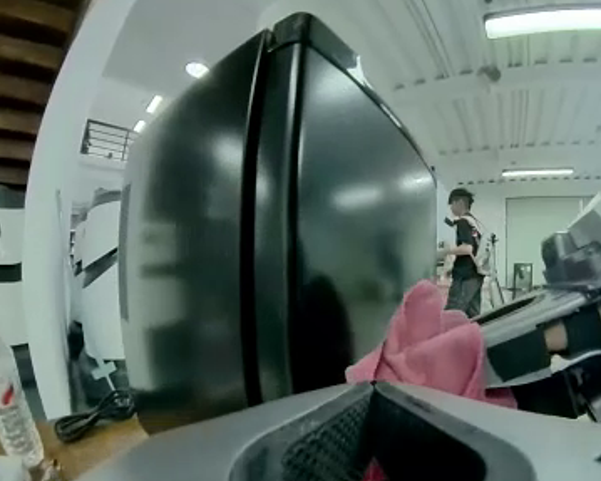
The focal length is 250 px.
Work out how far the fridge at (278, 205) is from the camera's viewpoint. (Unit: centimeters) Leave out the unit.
15.0

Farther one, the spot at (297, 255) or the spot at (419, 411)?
spot at (297, 255)

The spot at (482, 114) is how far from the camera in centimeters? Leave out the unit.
250.5

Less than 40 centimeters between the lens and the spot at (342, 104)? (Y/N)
Y.

